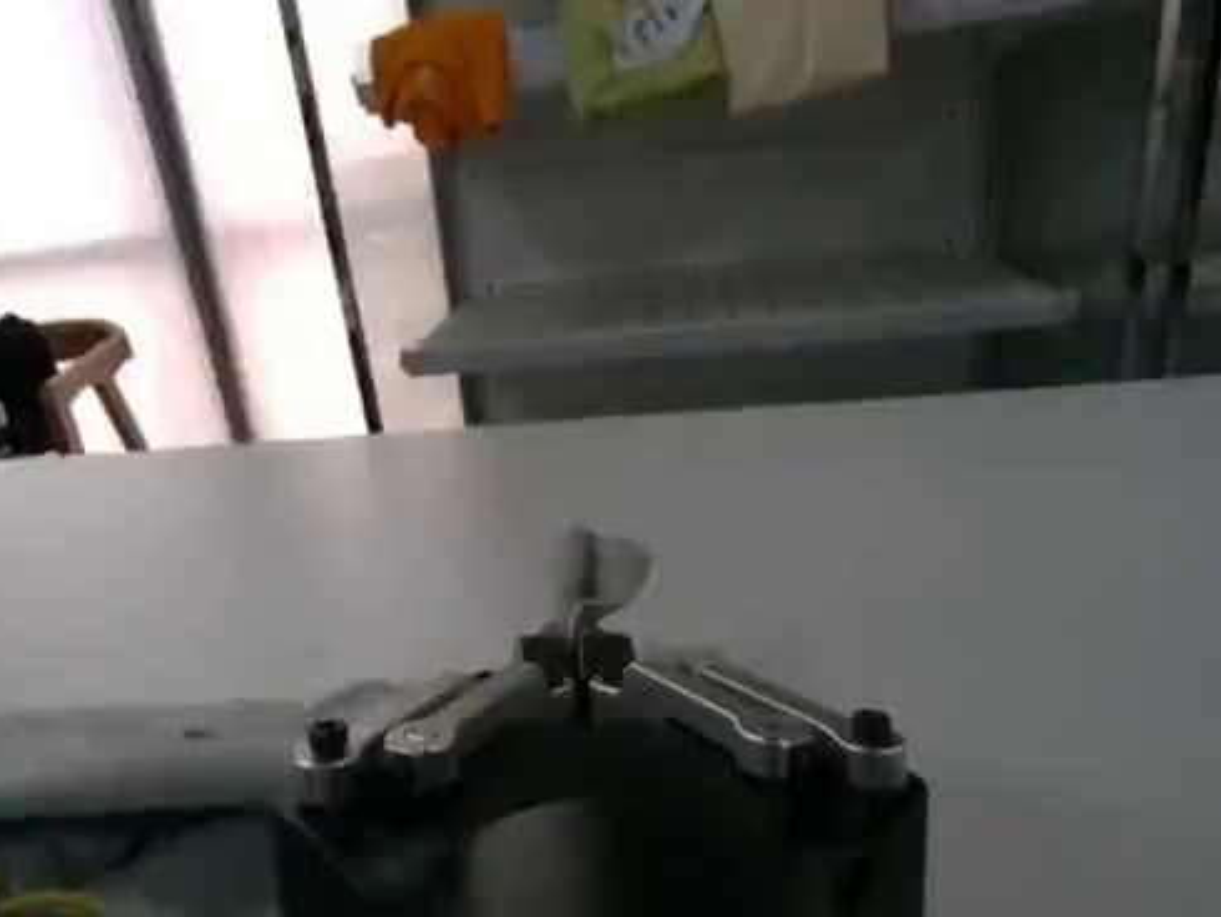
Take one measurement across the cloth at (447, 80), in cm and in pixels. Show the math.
True size ≈ 18.1 cm
Edges: (376, 86), (510, 76)
Size in the image = √((510 − 376)² + (86 − 76)²) = 134 px
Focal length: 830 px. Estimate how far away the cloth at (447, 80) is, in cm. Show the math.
Distance from the camera = focal length × true size ÷ size in the image = 830 × 18.1 ÷ 134 = 112.1 cm
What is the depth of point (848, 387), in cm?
145.4
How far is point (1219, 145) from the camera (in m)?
1.222
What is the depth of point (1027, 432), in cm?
49.8
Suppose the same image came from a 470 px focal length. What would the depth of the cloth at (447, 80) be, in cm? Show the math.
Distance from the camera = focal length × true size ÷ size in the image = 470 × 18.1 ÷ 134 = 63.5 cm
